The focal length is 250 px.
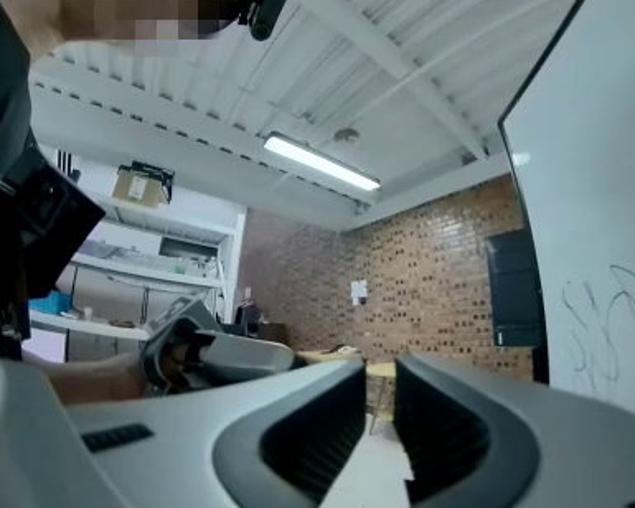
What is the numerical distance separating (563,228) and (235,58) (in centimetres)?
207.0

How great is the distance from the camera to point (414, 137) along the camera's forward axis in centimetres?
217.0

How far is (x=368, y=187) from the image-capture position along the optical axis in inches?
96.44

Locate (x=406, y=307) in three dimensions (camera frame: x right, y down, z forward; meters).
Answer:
(0.946, 0.602, 2.582)

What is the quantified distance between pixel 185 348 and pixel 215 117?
2521 mm

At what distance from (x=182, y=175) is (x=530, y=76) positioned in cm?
297.1

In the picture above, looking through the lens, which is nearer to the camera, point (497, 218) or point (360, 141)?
point (497, 218)

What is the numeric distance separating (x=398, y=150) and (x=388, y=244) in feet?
3.710

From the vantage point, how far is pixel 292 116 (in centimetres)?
206.3

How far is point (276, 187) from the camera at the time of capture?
2.851m

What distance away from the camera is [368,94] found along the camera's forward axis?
67.83 inches

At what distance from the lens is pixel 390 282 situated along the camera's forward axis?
2.845 meters

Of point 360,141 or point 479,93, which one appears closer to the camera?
point 479,93

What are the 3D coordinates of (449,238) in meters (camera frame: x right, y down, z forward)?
(1.296, -0.141, 2.233)

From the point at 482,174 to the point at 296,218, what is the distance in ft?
7.764

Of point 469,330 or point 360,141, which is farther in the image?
point 360,141

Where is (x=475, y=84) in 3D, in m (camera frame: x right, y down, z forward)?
(1.164, -1.316, 1.405)

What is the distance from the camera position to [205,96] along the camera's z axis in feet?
6.165

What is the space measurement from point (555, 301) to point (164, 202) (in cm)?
252.9

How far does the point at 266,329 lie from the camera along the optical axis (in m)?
4.640

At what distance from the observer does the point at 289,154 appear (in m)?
1.972

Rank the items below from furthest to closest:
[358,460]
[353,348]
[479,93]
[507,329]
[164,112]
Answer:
[353,348] > [164,112] > [358,460] > [479,93] > [507,329]

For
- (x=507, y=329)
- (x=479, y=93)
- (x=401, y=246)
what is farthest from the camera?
(x=401, y=246)
